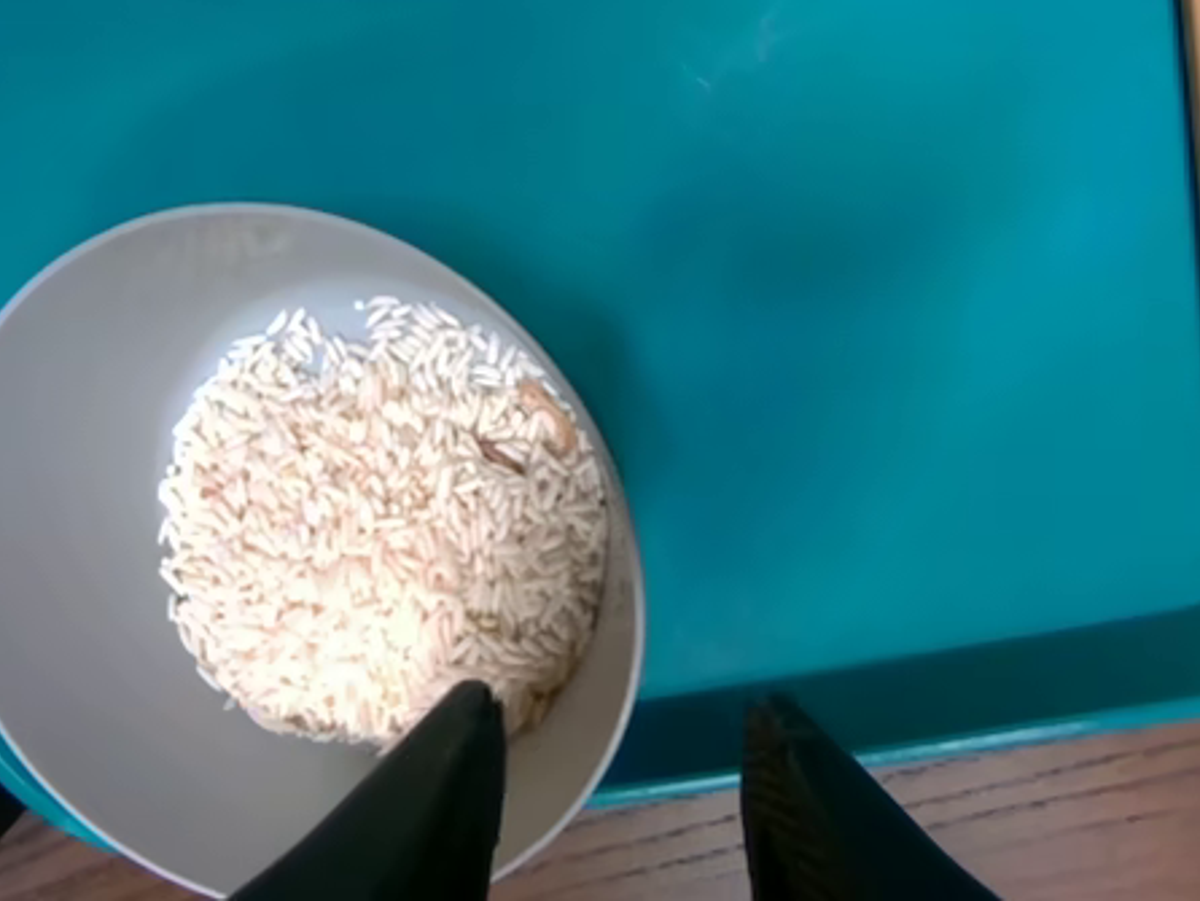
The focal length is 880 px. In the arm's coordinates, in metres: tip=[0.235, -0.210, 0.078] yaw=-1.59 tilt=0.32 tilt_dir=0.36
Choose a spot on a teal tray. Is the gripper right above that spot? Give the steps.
Teal tray: at (795, 160)
Spot straight below the gripper: (672, 520)
Error right in the image ≈ 0.021 m
Error up in the image ≈ 0.070 m
Image right, in the arm's axes = (cos(yaw), sin(yaw)) = (cos(-1.59), sin(-1.59)) = (-0.019, -1.000)
Image up, in the arm's axes = (-sin(yaw), cos(yaw)) = (1.000, -0.019)
Move = error right × image right + error up × image up = 0.021 × (-0.019, -1.000) + 0.070 × (1.000, -0.019) = (0.070, -0.022) m
New position = tip + move = (0.235, -0.210) + (0.070, -0.022) = (0.305, -0.232) m
Distance to move = √(0.070² + (-0.022)²) = 0.073 m
Lined up (within 0.02 m)? 0.073 ≥ 0.02, so no
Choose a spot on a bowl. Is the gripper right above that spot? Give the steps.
Bowl: at (203, 792)
Spot straight below the gripper: (672, 520)
Error right in the image ≈ -0.085 m
Error up in the image ≈ -0.048 m
Image right, in the arm's axes = (cos(yaw), sin(yaw)) = (cos(-1.59), sin(-1.59)) = (-0.019, -1.000)
Image up, in the arm's axes = (-sin(yaw), cos(yaw)) = (1.000, -0.019)
Move = error right × image right + error up × image up = -0.085 × (-0.019, -1.000) + (-0.048) × (1.000, -0.019) = (-0.046, 0.086) m
New position = tip + move = (0.235, -0.210) + (-0.046, 0.086) = (0.189, -0.124) m
Distance to move = √((-0.046)² + 0.086²) = 0.098 m
Lined up (within 0.02 m)? 0.098 ≥ 0.02, so no
